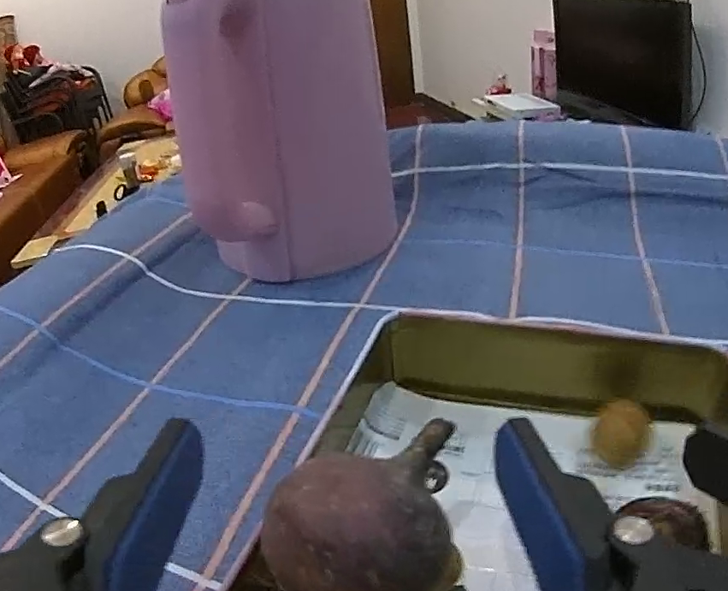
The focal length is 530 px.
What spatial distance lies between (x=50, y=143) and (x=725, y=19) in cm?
354.2

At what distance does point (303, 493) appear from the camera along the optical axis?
0.12 m

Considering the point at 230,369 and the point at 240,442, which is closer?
the point at 240,442

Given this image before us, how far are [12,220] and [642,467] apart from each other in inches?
96.93

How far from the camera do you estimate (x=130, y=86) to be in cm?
331.5

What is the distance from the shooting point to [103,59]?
350.1 centimetres

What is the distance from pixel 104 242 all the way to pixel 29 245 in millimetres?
1398

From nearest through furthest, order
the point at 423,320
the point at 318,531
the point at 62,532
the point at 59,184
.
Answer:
the point at 62,532, the point at 318,531, the point at 423,320, the point at 59,184

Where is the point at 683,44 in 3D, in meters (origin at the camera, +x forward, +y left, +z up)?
(1.239, -0.976, 0.758)

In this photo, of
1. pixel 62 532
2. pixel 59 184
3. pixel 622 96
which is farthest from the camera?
pixel 59 184

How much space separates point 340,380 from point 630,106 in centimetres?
178.0

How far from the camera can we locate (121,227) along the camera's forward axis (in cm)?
38.4

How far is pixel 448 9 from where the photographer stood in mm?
3286

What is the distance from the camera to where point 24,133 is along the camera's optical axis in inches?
124.49

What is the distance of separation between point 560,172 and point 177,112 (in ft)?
0.95

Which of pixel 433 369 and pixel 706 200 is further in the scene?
pixel 706 200

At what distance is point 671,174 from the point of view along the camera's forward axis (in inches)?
14.04

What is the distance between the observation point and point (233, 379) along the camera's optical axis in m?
0.26

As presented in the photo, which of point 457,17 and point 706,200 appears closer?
point 706,200

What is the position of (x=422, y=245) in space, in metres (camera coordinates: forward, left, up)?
(0.372, -0.042, 0.036)

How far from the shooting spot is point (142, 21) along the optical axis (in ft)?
11.30

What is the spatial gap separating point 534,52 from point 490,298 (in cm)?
228.2

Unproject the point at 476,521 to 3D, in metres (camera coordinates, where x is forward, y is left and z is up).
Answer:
(0.177, -0.042, -0.083)
